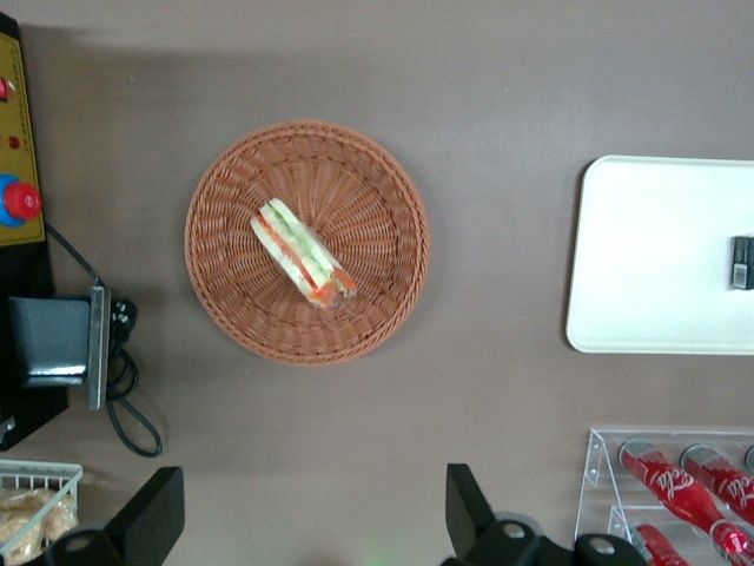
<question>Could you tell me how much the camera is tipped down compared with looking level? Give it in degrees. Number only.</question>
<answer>79</answer>
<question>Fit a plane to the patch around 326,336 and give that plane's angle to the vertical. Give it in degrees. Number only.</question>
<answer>48</answer>
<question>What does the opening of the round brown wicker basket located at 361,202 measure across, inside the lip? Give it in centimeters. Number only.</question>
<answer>27</answer>
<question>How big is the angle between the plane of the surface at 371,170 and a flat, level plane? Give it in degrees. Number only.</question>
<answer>54</answer>
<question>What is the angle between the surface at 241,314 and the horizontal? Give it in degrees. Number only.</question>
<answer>52</answer>
